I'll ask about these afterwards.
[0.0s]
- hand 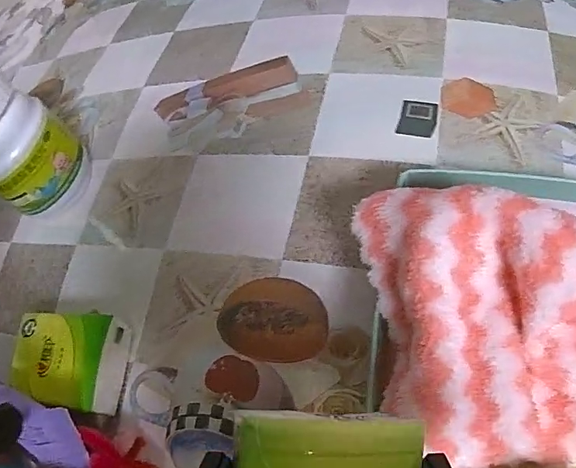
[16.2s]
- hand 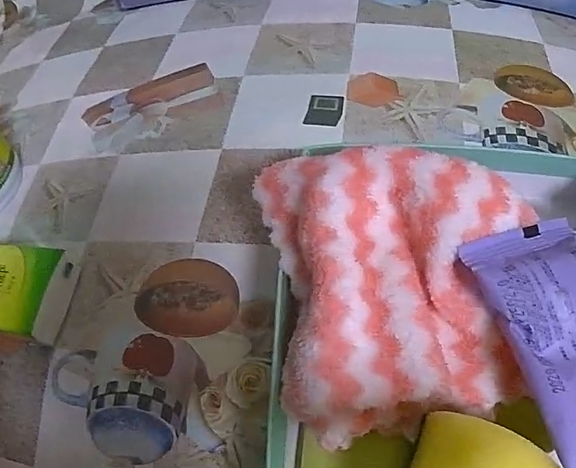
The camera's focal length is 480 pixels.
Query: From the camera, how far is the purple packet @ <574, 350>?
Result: Depth: 13.7 centimeters.
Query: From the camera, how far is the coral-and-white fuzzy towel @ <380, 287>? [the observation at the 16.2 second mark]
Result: It's 15.9 centimeters away.
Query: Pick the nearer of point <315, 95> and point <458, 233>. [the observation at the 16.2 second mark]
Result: Point <458, 233> sits closer.
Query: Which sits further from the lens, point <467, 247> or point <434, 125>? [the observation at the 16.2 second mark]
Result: Point <434, 125> is the more distant one.
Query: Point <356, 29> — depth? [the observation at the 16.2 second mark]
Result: I'd say 31.2 centimeters.
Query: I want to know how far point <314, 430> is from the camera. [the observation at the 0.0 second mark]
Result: It's about 10.1 centimeters away.
